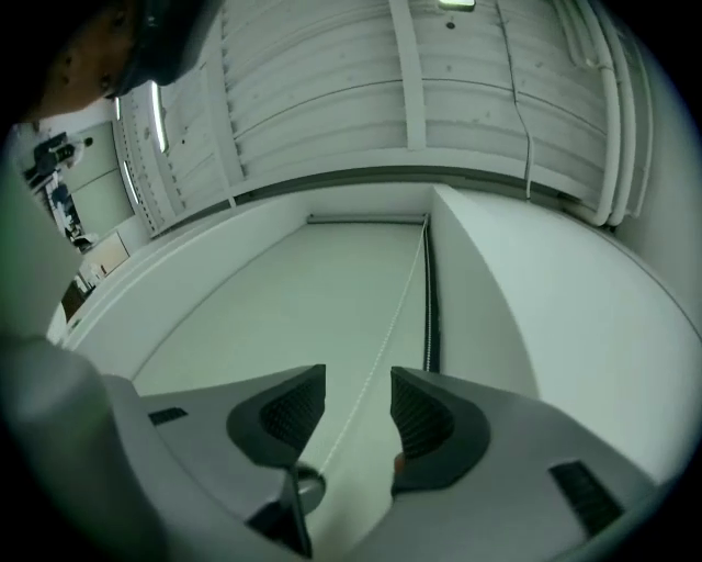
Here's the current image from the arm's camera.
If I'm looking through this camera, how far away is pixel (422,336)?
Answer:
Roughly 355 millimeters
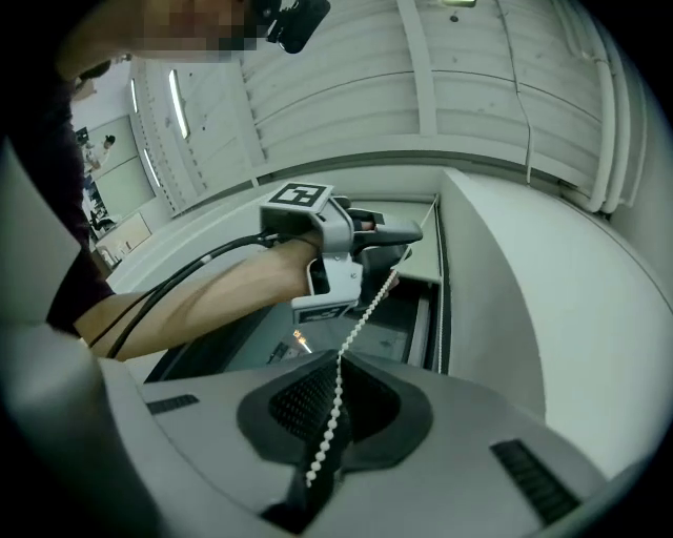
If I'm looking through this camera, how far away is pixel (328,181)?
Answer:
Roughly 1072 millimeters
